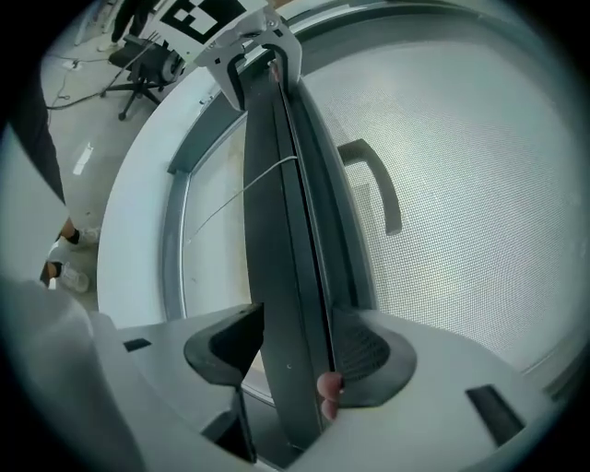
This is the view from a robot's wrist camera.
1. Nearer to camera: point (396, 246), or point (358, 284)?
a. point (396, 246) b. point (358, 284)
b
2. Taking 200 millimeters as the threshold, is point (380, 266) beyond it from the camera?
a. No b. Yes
a
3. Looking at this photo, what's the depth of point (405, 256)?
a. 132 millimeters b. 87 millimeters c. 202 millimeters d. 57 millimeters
a
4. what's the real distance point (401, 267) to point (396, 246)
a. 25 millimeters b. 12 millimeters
a
